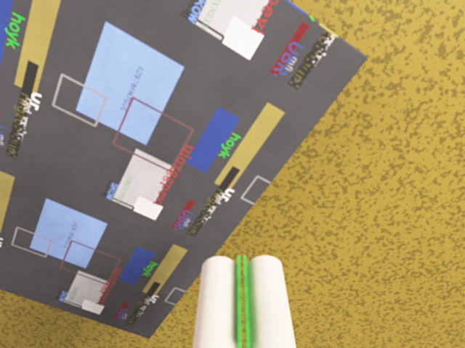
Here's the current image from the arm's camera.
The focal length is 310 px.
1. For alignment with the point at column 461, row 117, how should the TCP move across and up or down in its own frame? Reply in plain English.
Roughly 141 millimetres to the right and 20 millimetres up.
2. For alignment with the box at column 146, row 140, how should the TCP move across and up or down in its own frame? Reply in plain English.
Roughly 46 millimetres to the left and 26 millimetres up.
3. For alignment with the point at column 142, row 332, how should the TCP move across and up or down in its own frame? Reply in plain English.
Roughly 72 millimetres to the left and 133 millimetres down.
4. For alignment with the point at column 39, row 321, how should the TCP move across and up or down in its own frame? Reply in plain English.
Roughly 200 millimetres to the left and 199 millimetres down.
